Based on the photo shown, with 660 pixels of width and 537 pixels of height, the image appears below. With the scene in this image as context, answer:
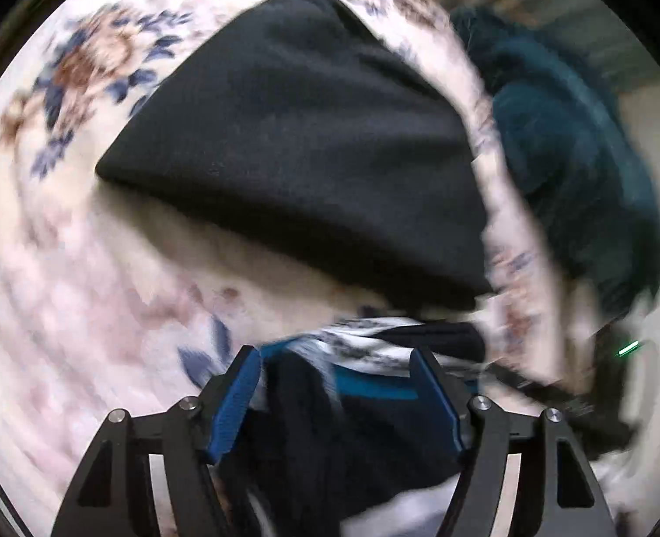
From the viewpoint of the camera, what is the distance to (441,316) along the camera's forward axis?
0.627 feet

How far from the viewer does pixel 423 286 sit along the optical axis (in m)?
0.168

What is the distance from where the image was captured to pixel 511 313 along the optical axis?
0.865 ft

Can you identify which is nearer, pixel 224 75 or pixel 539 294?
pixel 224 75

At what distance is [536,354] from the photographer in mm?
286

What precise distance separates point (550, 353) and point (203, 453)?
49.5cm

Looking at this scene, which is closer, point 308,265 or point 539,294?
point 308,265

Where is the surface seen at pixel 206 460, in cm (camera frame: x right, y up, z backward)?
(-3.2, -4.8, -4.9)

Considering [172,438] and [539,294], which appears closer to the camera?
[172,438]

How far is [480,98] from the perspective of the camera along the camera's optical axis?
1.354 feet

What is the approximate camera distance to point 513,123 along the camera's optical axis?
363 millimetres

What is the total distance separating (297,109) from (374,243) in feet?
0.289

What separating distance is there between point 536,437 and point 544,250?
0.454 m

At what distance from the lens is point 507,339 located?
0.824 ft

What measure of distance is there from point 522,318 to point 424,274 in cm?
23.1

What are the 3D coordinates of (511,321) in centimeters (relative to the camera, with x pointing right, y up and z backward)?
(21.9, -6.2, -26.1)

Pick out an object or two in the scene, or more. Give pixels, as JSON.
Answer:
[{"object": "sock", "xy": [331, 409]}]

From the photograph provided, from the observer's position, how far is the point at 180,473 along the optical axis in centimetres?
3.9
